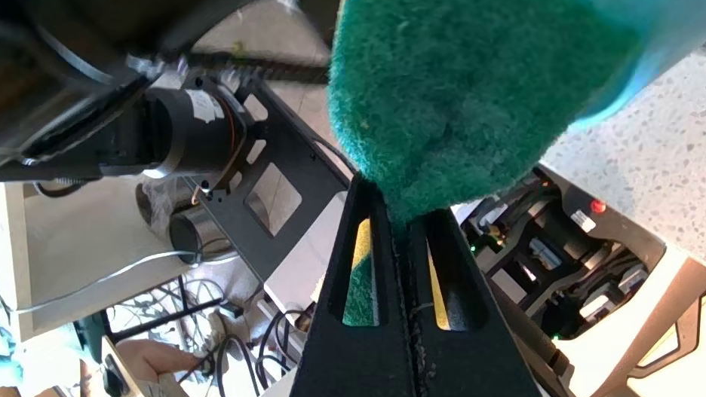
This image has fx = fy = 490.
(1) is the point at (628,276) nearer to camera compared to the sponge near (466,65)
Solution: No
(2) does the camera sit more than 100 cm from the point at (291,201)
Solution: No
(3) How far does the camera sit from the point at (508,91)? I need it in cm. Digits only.
Solution: 9.9
